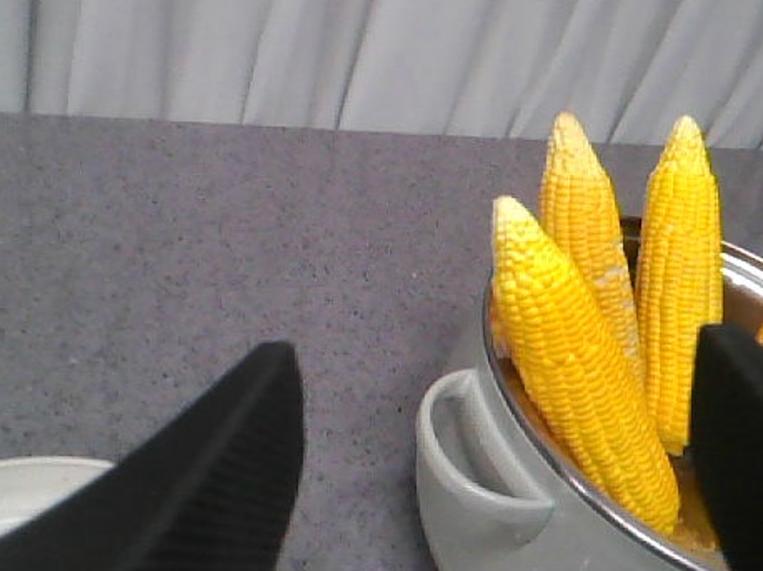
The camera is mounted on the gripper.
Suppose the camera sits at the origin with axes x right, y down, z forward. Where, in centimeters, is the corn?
(3.0, 7.5, 34.5)
